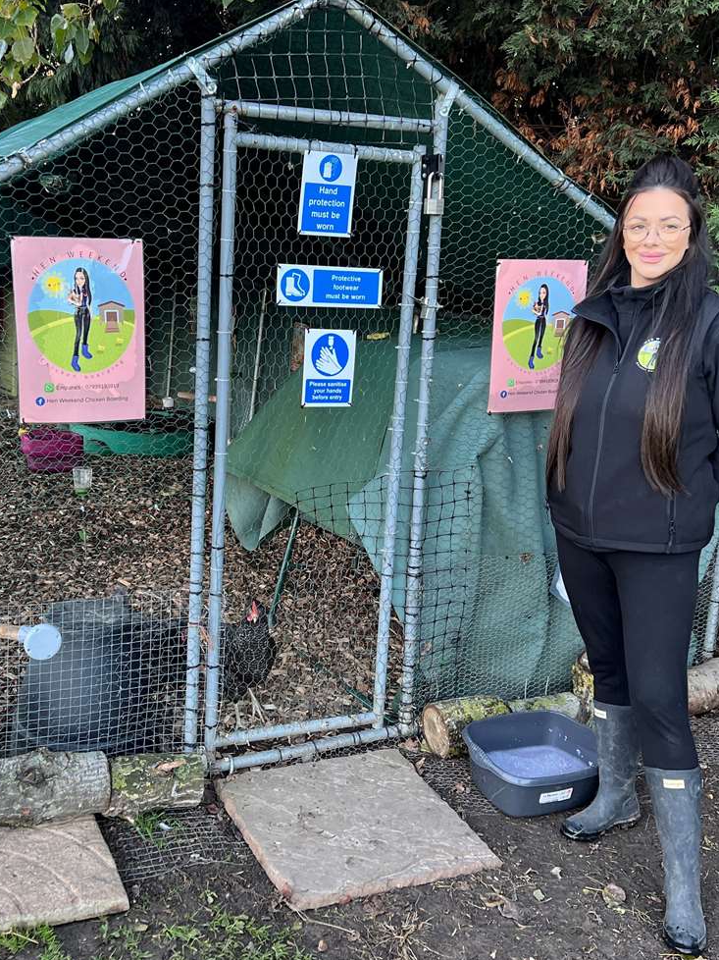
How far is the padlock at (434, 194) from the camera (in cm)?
325.8
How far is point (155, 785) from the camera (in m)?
3.17
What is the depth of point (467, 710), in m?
3.66
